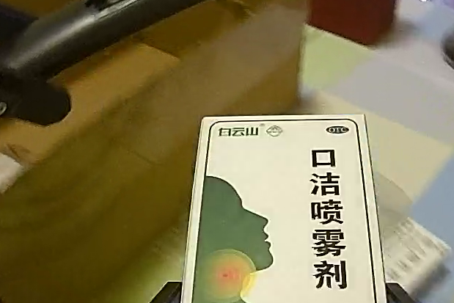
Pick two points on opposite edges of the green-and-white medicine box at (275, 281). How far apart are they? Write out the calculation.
Physical size: about 4.9 cm
Edges: (183, 284), (384, 279)
Size in pixels = sqrt((384 - 183)^2 + (284 - 279)^2) = 201 px
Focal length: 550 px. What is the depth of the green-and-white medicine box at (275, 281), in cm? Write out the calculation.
Distance = focal length * physical size / size in pixels = 550 * 4.9 / 201 = 13.4 cm
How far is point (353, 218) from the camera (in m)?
0.140
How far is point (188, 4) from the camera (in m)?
0.218
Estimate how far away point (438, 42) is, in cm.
63.8
